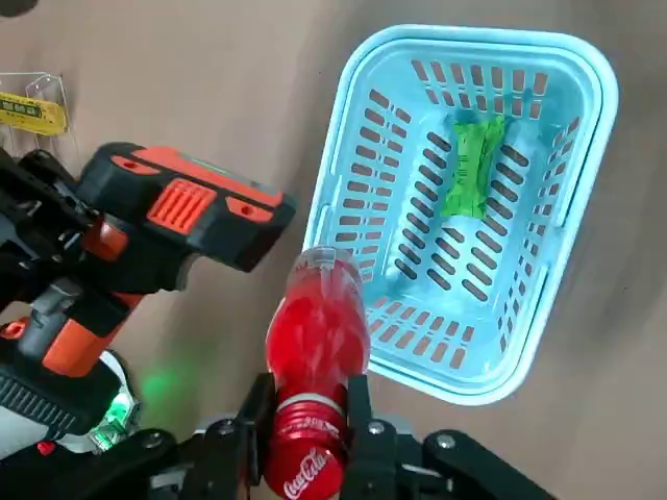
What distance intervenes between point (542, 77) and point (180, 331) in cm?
69.4

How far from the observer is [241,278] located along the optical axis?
0.69 m

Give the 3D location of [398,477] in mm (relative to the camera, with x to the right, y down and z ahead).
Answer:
(14, 50, 89)

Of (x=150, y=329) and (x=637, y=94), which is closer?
(x=637, y=94)

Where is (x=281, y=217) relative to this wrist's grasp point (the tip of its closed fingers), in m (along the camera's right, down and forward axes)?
(-0.022, -0.075, 0.079)

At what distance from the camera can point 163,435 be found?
10.6 cm

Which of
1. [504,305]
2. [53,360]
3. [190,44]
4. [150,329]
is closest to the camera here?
[53,360]

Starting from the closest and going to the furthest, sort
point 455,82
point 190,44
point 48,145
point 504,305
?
point 455,82 < point 504,305 < point 190,44 < point 48,145

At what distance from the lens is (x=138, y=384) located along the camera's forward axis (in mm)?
822

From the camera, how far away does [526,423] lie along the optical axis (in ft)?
1.68

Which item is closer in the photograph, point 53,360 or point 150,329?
point 53,360

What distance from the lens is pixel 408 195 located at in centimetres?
55.3

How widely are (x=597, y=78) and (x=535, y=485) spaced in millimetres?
330

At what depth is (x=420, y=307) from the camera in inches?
21.33

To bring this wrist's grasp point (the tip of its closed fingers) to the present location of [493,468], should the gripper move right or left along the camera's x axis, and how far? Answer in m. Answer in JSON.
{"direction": "right", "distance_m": 0.045}

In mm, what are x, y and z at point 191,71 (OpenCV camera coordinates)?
(-252, -317, 703)

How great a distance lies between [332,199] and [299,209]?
21.8 cm

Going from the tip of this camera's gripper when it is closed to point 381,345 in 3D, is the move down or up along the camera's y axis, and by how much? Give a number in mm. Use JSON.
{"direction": "down", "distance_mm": 43}

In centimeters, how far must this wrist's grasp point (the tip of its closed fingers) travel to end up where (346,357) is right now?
1.9

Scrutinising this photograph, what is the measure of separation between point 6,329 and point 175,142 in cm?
53.8

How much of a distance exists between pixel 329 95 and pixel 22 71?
78.5cm

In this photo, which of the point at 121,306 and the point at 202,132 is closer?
the point at 121,306

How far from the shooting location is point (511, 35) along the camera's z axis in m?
0.33

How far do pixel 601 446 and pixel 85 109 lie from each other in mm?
1046

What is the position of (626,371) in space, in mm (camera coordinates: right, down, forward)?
(337, 138, 462)

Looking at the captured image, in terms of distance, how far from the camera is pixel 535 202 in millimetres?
467

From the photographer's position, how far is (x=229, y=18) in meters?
0.66
